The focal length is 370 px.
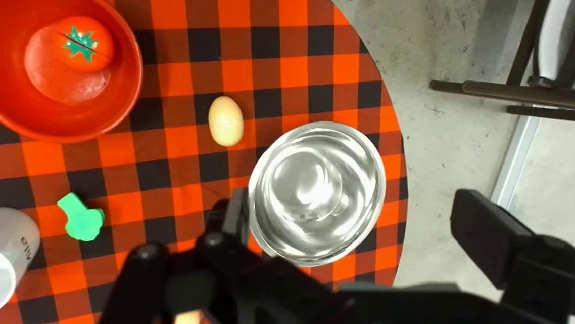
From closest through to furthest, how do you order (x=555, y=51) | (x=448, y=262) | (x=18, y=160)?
(x=18, y=160), (x=555, y=51), (x=448, y=262)

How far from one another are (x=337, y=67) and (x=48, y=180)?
1.342ft

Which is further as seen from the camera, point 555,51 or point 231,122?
point 555,51

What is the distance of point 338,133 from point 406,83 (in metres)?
1.037

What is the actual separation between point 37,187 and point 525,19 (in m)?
1.756

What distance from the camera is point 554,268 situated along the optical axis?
0.101m

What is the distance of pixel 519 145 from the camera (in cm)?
165.8

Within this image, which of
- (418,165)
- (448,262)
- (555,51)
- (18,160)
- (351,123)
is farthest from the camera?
(448,262)

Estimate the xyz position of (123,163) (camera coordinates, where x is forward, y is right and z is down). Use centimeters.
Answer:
(47.3, -21.1, 0.2)

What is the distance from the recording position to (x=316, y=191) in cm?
56.9

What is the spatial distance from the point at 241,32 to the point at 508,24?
1.431 meters

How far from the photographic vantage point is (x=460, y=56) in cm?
147.3

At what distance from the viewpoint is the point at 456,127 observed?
156.0 centimetres

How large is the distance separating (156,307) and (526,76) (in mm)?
1324

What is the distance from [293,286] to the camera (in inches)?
3.51

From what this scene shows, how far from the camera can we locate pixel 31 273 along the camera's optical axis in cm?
46.6

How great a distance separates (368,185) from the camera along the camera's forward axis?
0.542 meters

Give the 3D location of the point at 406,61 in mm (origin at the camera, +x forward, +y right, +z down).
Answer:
(1402, 448, -379)

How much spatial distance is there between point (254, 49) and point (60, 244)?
356mm

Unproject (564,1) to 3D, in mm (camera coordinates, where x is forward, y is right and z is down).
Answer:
(942, 692, -400)

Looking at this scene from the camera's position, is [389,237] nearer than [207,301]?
No

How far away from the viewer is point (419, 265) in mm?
1710

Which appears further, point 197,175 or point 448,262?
point 448,262
